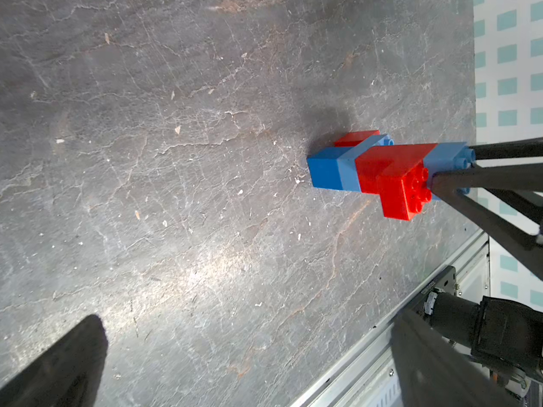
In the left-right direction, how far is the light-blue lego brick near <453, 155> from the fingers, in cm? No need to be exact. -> 15 right
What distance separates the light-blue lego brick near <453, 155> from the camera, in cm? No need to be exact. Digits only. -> 21
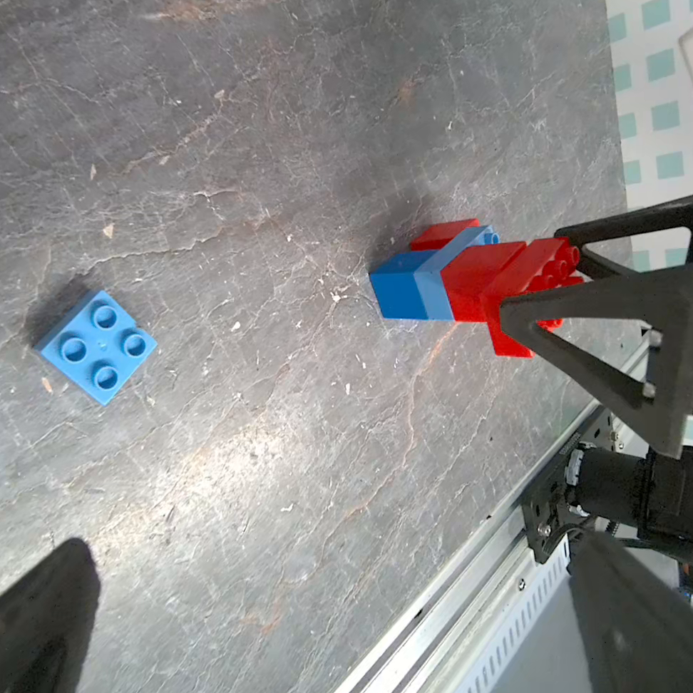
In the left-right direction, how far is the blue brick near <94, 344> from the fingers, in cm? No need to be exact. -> 9 left
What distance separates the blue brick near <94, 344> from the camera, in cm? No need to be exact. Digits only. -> 19
